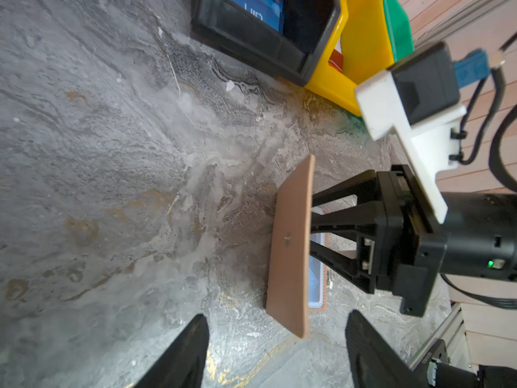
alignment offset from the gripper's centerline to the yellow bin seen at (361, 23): 12 centimetres to the right, 16 centimetres up.
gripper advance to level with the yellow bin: 31 centimetres.
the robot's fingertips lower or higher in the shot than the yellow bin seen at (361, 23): Lower.
